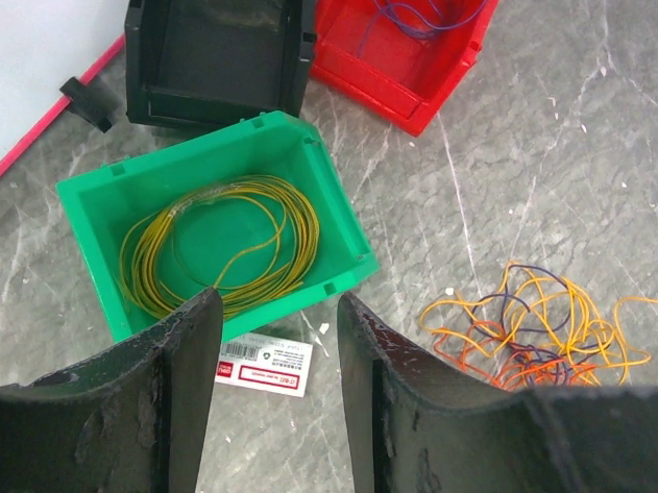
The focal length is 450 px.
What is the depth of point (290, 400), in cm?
33.1
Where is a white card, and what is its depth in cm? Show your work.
Position in the image: (263, 362)
Opposite edges: (259, 389), (269, 336)
Apparent span = sqrt((269 - 259)^2 + (389 - 336)^2) = 54 px
Real span ≈ 3.6 cm
Distance from the camera = focal length * real span / apparent span = 450 * 3.6 / 54 = 30.0 cm
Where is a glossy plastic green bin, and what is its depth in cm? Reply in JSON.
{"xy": [271, 144], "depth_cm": 31.1}
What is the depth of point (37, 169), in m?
0.33
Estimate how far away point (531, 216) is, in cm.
40.6
